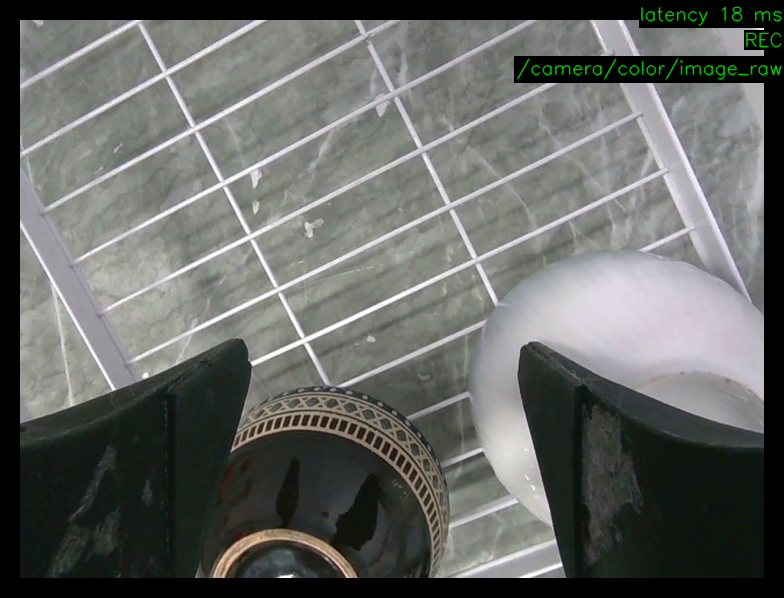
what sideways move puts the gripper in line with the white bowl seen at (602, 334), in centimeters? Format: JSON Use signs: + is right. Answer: {"right_cm": 7.4}
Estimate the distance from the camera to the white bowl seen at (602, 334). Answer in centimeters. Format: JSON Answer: {"result_cm": 16.0}
